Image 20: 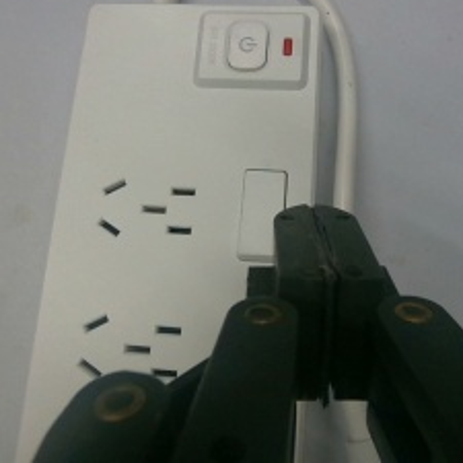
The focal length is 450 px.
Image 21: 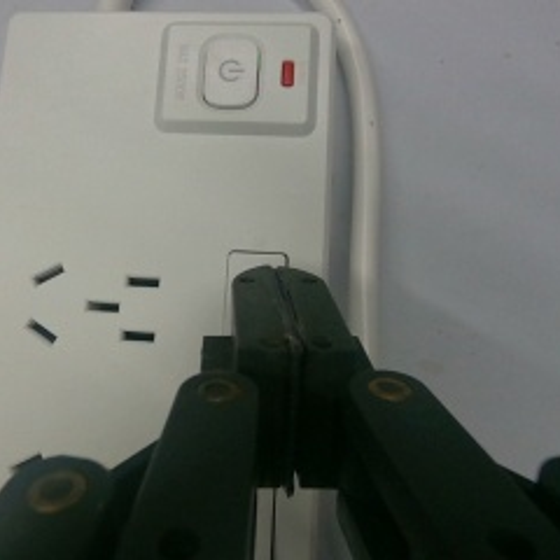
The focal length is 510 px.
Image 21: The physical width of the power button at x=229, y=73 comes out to 0.5 inches.
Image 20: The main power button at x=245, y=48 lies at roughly 6.0 inches from the camera.
